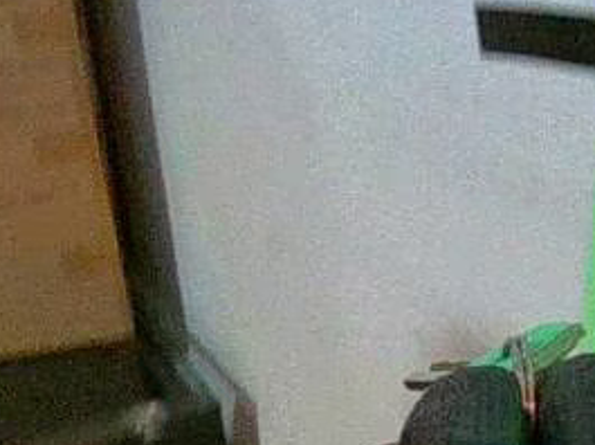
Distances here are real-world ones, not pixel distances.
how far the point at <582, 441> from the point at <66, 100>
About 58.4 centimeters.
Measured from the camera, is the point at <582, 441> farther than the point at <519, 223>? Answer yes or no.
No.
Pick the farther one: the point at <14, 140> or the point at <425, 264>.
The point at <14, 140>.
